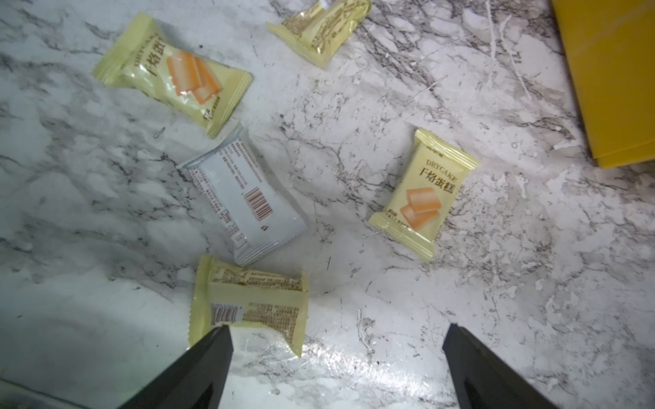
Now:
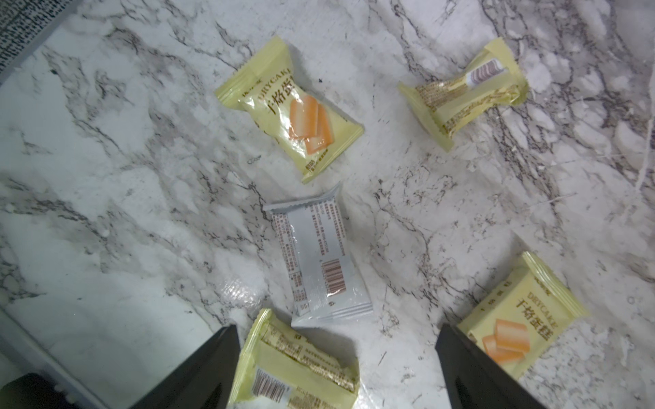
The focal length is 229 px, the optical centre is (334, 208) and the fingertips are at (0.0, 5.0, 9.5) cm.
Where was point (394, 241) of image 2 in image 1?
[309, 162]
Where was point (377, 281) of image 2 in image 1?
[304, 200]
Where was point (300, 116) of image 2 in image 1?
[180, 71]
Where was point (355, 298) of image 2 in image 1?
[286, 217]
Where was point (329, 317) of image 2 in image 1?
[269, 244]
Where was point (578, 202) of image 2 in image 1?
[451, 82]
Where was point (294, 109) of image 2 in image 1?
[172, 66]
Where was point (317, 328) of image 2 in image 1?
[261, 257]
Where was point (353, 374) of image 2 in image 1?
[299, 277]
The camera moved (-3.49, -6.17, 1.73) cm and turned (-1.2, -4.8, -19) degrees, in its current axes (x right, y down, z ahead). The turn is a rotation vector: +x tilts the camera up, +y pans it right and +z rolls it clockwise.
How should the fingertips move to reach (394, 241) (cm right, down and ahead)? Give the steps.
Match in image 1: (309, 162)
Lens distortion: small, but non-square pixels can throw off triangulation
Estimated depth ≈ 16.2 cm
Right of the camera = (x − centre x) × depth / focal length = (394 − 334) × 16.2 / 229 = 4.2 cm
Down from the camera = (y − centre y) × depth / focal length = (241 − 208) × 16.2 / 229 = 2.3 cm
From the fingertips = (right, down, depth) − fingertips = (4.2, 2.3, 16.2) − (0.0, 5.0, 9.5) = (4.2, -2.7, 6.7) cm
If I closed now, would that point be between the fingertips? no
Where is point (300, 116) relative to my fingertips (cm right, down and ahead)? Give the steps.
Match in image 1: (180, 71)
Lens distortion: small
Without the rotation = (180, 71) rotated by (1.2, 4.8, 19) degrees = (255, 32)
Shift in y = 32 − 116 = -84 px
Pixels from centre = 32 − 208 = -176 px
Depth = (focal length × move down − pixels from centre × move ahead) / shift = (229 × (-6.17) − (-176) × 1.73) / (-84) = (-1412.93 − (-304.48)) / (-84) = -1108.45 / (-84) = 13.2 cm
Right of the camera ≈ -2.0 cm
Down from the camera ≈ -4.9 cm
From the fingertips = (right, down, depth) − fingertips = (-2.0, -4.9, 13.2) − (0.0, 5.0, 9.5) = (-2.0, -9.9, 3.7) cm
If I closed now, would that point be between the fingertips? no
